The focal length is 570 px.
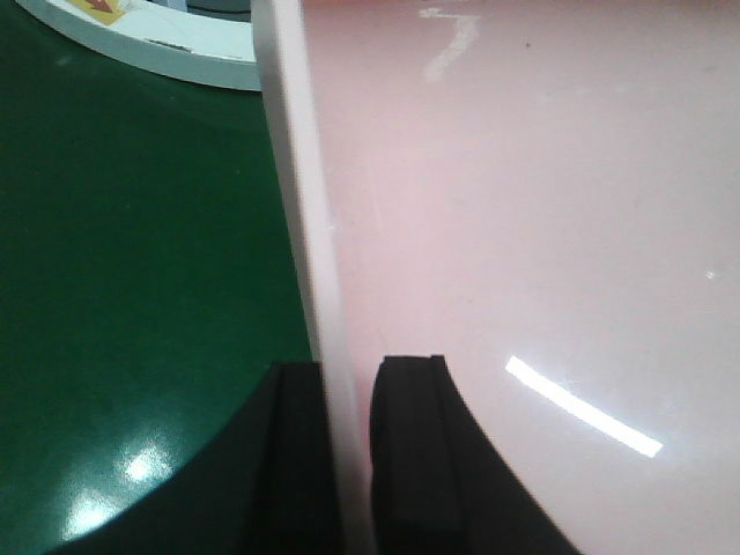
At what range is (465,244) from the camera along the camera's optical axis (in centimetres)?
20.8

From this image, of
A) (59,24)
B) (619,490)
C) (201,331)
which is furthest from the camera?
(59,24)

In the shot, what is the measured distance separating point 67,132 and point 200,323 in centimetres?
17.9

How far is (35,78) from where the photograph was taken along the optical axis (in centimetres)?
43.1

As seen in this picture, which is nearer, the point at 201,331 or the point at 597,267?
the point at 597,267

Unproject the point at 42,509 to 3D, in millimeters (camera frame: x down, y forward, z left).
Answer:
(135, 300, 164)

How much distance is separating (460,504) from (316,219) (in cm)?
6.8

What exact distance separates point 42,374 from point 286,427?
30.6cm

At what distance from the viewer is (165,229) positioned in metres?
0.387

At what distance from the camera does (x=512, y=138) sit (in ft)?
0.715

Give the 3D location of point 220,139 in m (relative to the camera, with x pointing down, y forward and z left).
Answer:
(-0.084, 0.429, 0.102)

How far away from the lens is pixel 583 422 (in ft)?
0.634

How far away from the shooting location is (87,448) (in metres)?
0.321

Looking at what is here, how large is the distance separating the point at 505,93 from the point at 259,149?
252mm

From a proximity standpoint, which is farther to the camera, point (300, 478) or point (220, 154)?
point (220, 154)

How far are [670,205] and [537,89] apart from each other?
0.067m

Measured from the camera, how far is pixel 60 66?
1.436ft

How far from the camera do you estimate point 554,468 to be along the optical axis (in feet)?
0.616

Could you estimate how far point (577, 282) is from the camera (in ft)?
0.680

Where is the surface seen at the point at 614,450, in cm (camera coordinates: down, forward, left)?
(6.6, 19.2, -8.6)

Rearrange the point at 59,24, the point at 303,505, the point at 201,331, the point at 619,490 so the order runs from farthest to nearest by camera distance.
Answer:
1. the point at 59,24
2. the point at 201,331
3. the point at 619,490
4. the point at 303,505

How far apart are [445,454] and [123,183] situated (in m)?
0.373

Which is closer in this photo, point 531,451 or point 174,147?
point 531,451
